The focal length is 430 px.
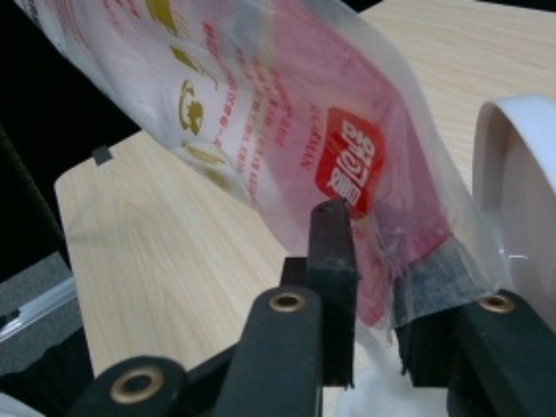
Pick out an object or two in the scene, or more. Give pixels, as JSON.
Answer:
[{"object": "white flip lid", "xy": [555, 258]}]

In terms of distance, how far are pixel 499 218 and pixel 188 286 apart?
26.6 cm

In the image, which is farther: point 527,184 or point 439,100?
point 439,100

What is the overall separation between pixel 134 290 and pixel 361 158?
0.322 m

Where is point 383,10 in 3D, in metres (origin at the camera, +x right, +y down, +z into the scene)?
(0.161, -0.301, 0.643)

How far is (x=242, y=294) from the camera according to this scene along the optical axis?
0.332 metres

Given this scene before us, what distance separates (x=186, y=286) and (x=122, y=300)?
0.189ft

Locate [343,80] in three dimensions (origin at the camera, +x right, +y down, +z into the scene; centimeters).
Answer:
(1.4, -2.8, 9.2)

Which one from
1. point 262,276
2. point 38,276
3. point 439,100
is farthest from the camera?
point 38,276

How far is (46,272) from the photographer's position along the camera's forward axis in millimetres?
1477

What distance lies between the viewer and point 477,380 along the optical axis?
0.070 meters

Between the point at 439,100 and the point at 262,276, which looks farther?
the point at 439,100

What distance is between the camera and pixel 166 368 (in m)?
0.064

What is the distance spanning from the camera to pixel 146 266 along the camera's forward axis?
15.52 inches

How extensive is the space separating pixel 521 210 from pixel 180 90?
0.120m

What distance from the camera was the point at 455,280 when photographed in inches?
2.96

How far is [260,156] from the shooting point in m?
0.146

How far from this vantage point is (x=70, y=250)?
1.490 feet
